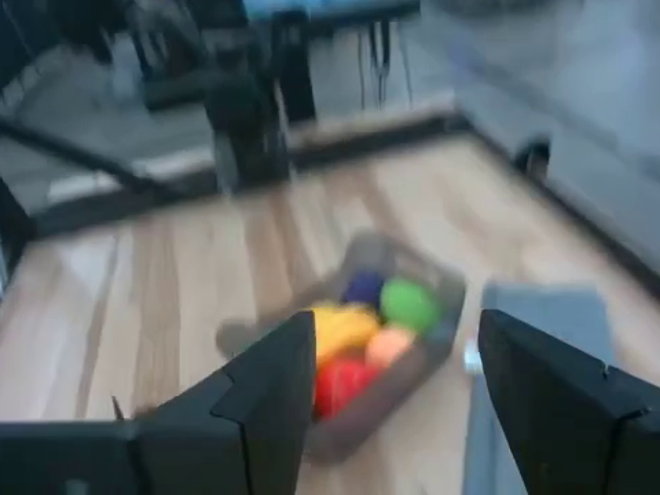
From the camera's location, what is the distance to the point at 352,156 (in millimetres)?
744

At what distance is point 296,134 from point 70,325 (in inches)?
18.84

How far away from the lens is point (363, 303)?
446 millimetres

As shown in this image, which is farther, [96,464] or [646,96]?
[646,96]

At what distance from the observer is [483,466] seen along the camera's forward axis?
1.114ft

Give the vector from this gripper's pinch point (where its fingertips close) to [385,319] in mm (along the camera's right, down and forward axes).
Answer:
(37, 51, 319)

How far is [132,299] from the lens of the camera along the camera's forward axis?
0.565 m

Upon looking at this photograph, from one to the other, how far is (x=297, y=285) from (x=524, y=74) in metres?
3.293

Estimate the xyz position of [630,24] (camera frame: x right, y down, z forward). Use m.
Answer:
(2.619, -1.948, 3.700)

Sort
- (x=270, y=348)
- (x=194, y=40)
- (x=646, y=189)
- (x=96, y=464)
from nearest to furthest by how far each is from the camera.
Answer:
(x=96, y=464) < (x=270, y=348) < (x=194, y=40) < (x=646, y=189)

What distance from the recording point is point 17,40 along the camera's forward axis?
144.54 inches

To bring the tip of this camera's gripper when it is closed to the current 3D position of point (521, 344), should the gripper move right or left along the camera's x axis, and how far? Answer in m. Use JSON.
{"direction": "right", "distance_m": 0.019}

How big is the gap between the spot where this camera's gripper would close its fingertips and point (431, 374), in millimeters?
324

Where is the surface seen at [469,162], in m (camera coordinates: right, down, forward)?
(0.222, -0.134, 0.695)

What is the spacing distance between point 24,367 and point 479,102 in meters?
2.967

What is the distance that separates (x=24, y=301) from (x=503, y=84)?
10.622 feet

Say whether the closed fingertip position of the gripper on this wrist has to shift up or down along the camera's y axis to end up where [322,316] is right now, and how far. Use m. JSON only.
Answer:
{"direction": "down", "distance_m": 0.048}

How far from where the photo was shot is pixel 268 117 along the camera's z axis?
673 millimetres

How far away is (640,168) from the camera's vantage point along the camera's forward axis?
82.78 inches

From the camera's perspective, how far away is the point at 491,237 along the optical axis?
1.813 ft

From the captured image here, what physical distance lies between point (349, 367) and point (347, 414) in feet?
0.203

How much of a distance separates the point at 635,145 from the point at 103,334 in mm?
2651

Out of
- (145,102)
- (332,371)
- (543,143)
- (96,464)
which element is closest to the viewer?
(96,464)

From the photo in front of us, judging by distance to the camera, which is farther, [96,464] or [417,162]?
[417,162]

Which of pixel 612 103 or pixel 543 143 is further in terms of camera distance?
pixel 612 103

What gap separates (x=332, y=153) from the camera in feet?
2.458

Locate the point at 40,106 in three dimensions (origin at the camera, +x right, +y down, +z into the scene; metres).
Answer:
(-2.399, -1.172, 3.827)
